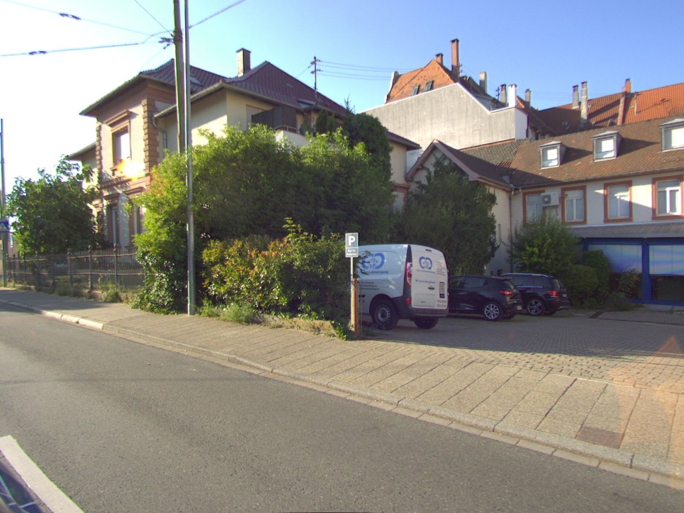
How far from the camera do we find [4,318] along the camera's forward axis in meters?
11.6

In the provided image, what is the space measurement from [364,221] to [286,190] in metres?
2.72

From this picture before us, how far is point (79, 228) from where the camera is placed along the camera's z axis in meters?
20.4

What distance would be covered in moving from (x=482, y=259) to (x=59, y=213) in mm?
20179

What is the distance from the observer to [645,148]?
23.8 m

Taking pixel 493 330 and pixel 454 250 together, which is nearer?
pixel 493 330

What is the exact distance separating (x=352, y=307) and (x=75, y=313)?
811 cm

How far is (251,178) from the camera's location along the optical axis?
1131cm

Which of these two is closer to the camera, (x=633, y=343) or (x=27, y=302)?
(x=633, y=343)

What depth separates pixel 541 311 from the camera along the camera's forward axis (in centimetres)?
1708

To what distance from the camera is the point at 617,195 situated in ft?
77.5

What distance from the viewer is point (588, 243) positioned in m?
21.9

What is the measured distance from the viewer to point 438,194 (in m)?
19.7

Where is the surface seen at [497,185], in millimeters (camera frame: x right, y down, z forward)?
(8876, -3961, 24614)

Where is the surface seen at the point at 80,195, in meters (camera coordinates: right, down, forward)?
(-13.00, -2.94, 20.82)

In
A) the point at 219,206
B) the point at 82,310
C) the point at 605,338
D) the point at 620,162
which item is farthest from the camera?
the point at 620,162

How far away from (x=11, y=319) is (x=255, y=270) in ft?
26.1

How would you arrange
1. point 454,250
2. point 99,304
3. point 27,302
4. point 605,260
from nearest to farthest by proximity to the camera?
point 99,304
point 27,302
point 454,250
point 605,260

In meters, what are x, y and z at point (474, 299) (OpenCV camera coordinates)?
(4.22, 1.33, 13.77)

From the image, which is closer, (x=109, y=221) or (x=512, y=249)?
(x=109, y=221)

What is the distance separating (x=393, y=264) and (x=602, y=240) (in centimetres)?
1716

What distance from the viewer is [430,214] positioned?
17.9m

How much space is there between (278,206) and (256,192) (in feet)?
3.13
